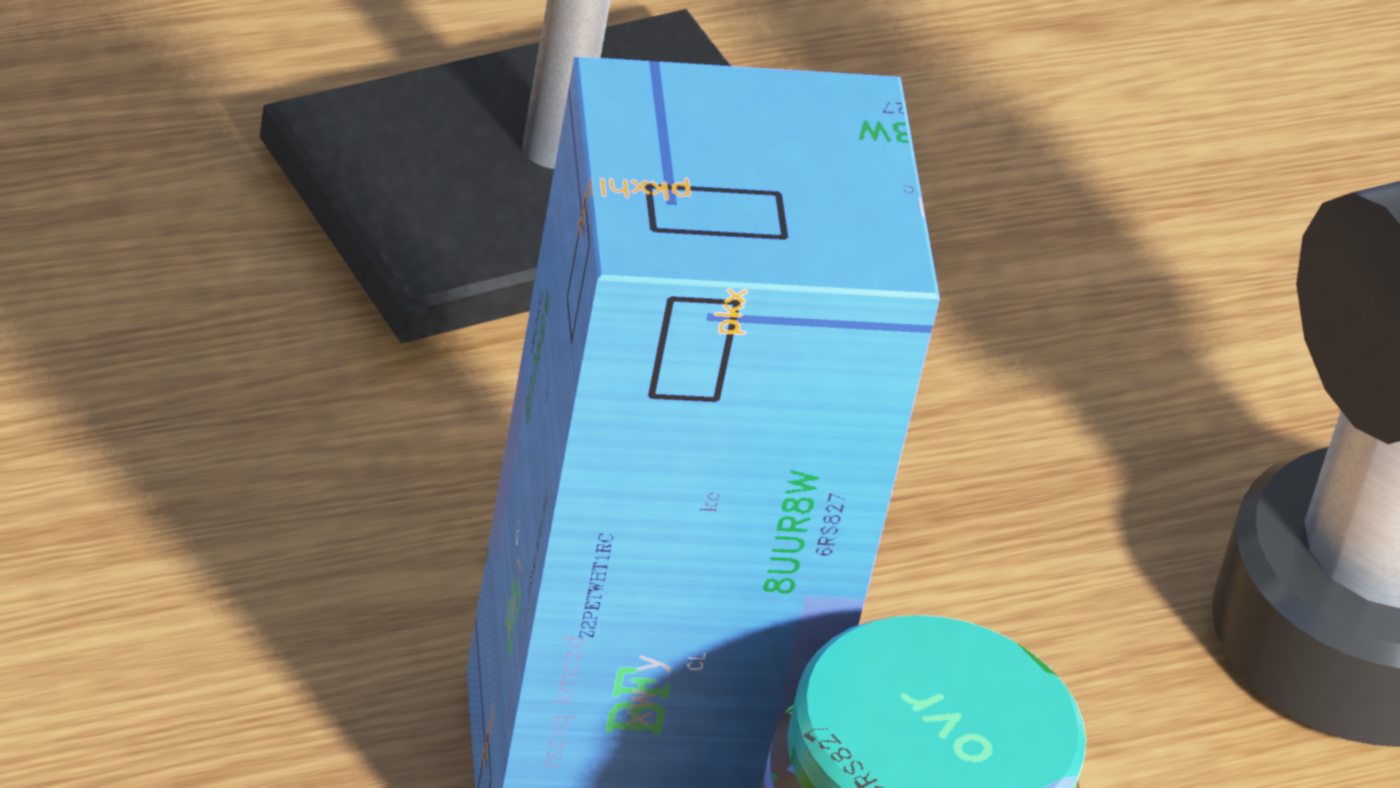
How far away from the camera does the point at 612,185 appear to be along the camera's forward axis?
3.499ft

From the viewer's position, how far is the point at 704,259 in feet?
3.46

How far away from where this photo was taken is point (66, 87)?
4.454 feet

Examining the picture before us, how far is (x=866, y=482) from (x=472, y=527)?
0.19 m

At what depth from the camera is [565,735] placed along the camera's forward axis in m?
1.14

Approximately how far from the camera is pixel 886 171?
3.554ft

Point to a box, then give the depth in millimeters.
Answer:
[698,420], 1075 millimeters

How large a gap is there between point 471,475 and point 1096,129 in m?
0.23

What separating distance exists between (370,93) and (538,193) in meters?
0.06

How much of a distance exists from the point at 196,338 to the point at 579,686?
0.687 ft

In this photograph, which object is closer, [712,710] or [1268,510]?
[712,710]

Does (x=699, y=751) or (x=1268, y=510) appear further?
(x=1268, y=510)

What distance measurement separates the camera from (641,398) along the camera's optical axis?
3.509 feet

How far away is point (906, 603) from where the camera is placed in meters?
1.26

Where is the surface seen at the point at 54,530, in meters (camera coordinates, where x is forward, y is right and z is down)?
(1.238, -0.155, 0.033)

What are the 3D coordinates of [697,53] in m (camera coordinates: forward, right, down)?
(1.384, -0.001, -0.091)

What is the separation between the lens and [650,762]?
1147 mm

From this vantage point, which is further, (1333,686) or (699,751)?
(1333,686)
